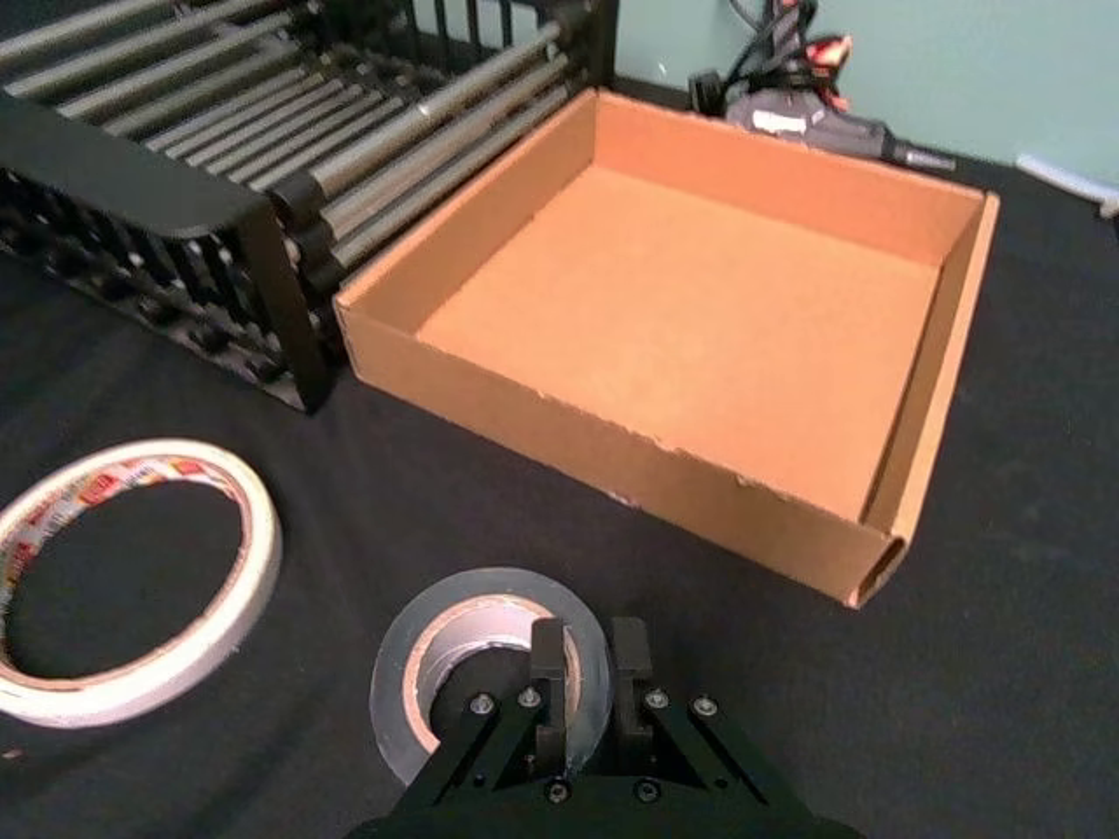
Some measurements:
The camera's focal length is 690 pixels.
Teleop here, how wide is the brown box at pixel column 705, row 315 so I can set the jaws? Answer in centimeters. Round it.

20 cm

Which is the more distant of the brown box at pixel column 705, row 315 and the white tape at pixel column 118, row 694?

the brown box

